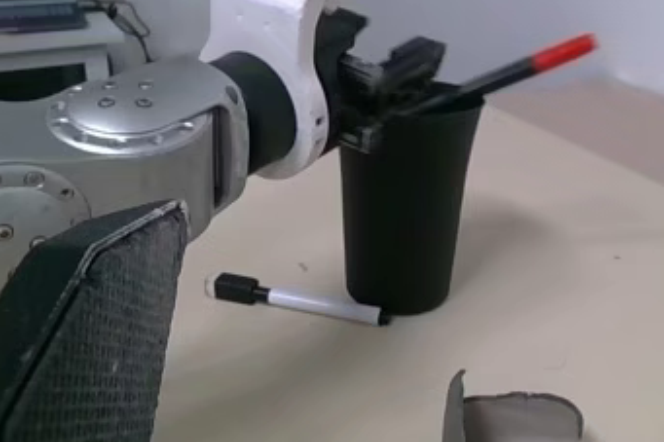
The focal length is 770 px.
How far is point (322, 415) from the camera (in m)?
0.348
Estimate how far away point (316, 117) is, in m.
0.302
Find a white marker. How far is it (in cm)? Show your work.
Position in the image: (238, 289)
Edges: (206, 283), (390, 316)
Size in the image = sqrt((390 - 206)^2 + (316 - 283)^2) = 187 px
Real size: about 10.9 cm
Depth = focal length * real size / size in the image = 770 * 10.9 / 187 = 44.9 cm
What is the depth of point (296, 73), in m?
0.289
